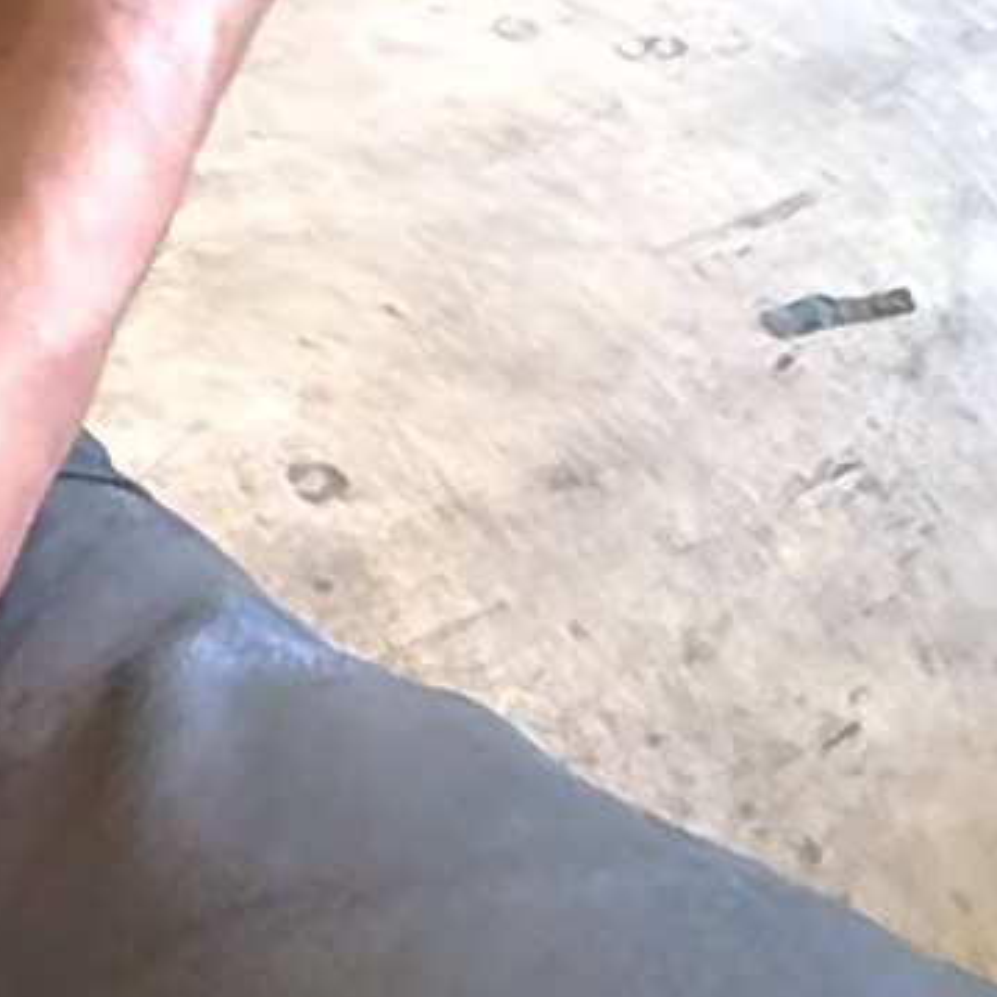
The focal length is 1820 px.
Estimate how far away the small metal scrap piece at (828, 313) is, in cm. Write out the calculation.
Opposite edges: (760, 326), (911, 293)
Real size ≈ 6.8 cm
Size in the image = √((911 - 760)² + (326 - 293)²) = 155 px
Distance = focal length · real size / size in the image = 1820 · 6.8 / 155 = 79.8 cm
